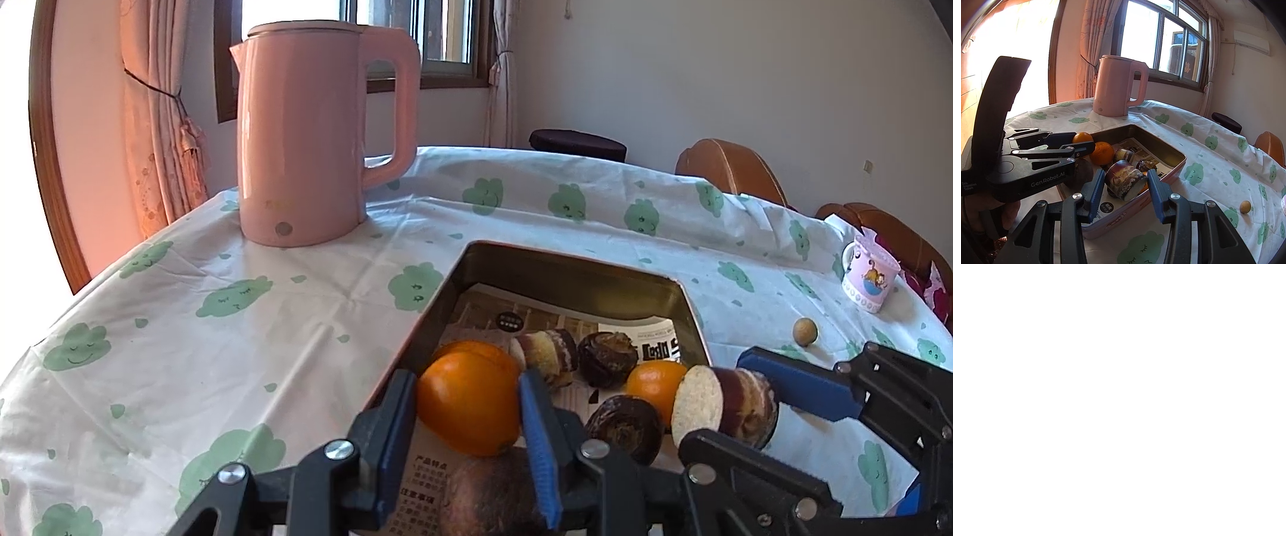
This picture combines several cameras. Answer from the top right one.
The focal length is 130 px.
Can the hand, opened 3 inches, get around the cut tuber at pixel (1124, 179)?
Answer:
Yes
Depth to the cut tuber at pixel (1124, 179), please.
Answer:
4.1 inches
